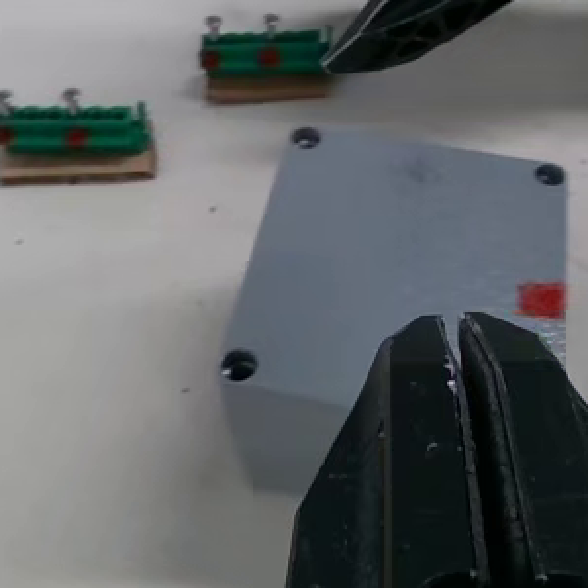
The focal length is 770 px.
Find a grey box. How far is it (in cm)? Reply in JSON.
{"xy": [385, 230], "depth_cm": 17.8}
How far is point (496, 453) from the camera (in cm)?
6.9
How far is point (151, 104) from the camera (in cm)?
27.4
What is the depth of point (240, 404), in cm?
16.0
